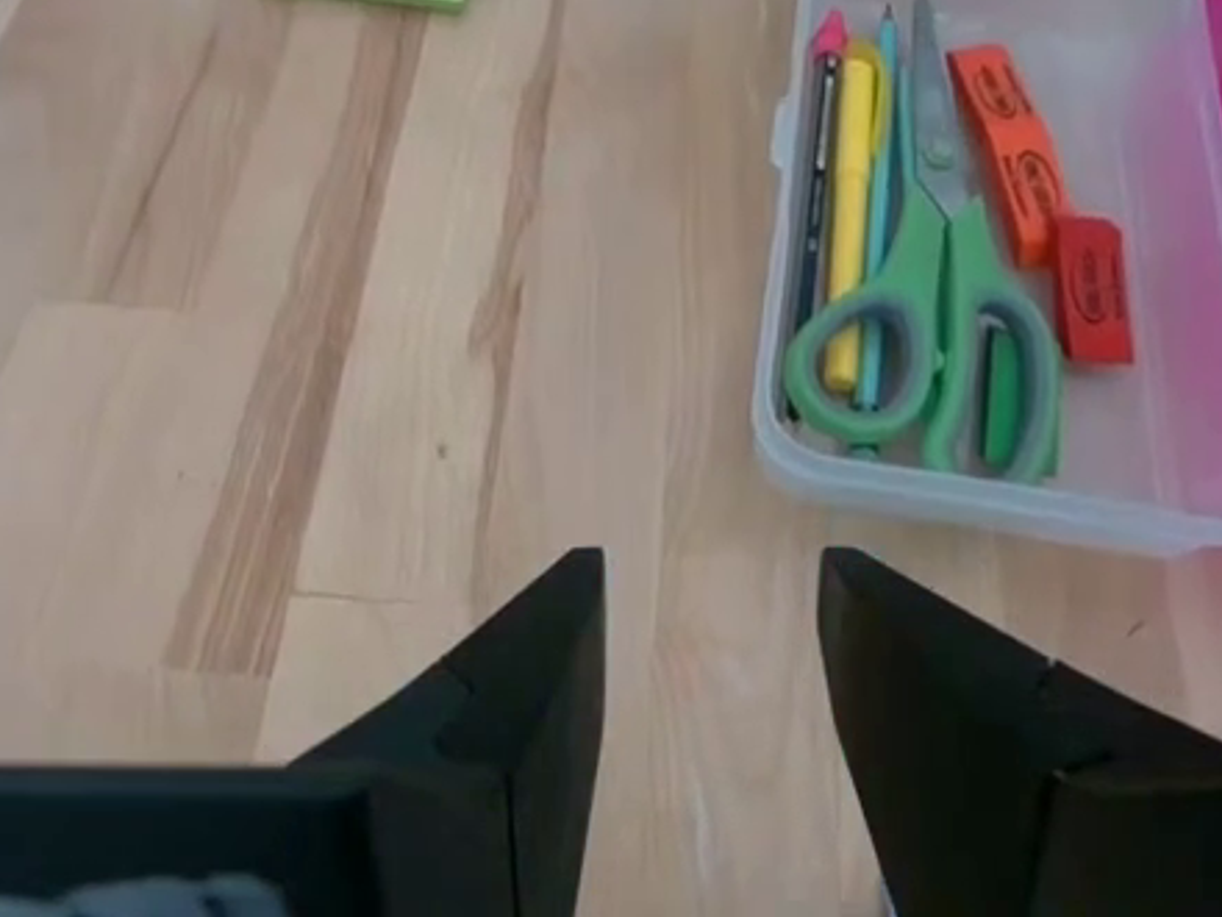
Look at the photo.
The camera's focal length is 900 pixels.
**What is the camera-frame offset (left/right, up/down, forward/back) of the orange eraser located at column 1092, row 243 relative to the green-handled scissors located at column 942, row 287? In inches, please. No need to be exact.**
2in right / 1in up / 1in forward

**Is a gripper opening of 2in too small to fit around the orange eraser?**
no

